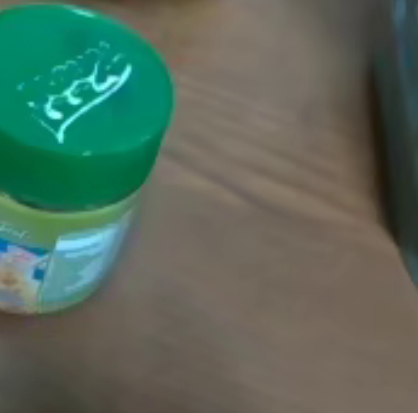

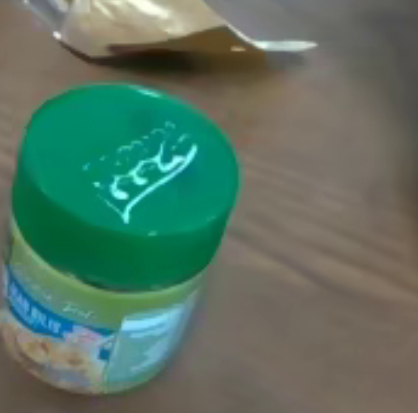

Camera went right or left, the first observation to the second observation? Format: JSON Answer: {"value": "left"}
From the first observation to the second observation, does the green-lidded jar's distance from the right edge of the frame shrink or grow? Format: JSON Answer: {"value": "shrink"}
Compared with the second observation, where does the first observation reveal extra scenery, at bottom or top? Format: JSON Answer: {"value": "bottom"}
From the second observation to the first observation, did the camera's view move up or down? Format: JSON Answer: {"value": "down"}
